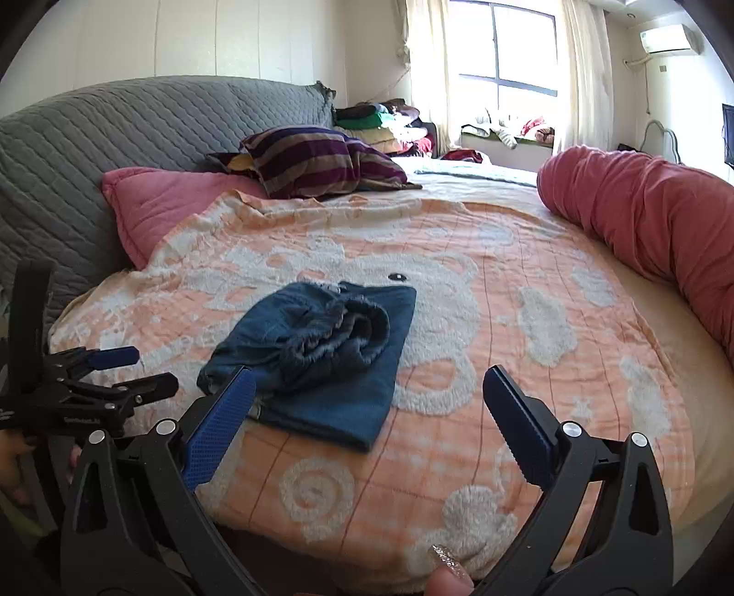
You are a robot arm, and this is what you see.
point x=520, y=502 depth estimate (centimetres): 15
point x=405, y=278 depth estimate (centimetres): 46
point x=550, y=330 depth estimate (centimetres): 32
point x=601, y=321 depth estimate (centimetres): 32
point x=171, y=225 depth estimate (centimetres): 55
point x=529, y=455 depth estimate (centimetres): 7
